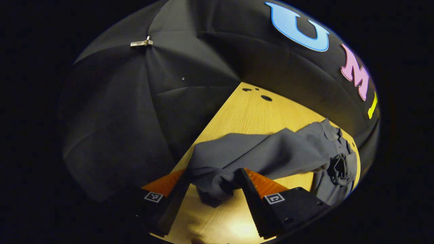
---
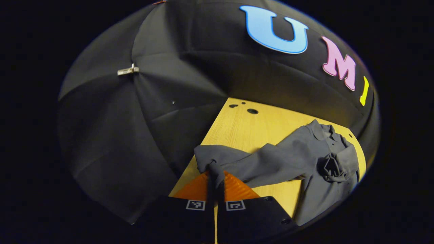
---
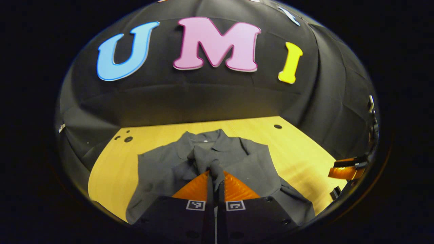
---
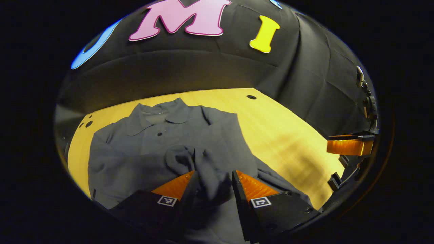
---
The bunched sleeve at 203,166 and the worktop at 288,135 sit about 30.9 cm from each other.
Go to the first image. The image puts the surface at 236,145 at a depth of 19.5 cm.
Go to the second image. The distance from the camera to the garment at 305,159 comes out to 21.6 cm.
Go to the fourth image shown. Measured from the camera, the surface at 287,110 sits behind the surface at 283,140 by 17.5 cm.
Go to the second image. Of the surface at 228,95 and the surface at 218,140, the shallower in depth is the surface at 218,140.
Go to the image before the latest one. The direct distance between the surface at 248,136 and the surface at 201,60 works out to 43.7 cm.
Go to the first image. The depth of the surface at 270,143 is 20.1 cm.
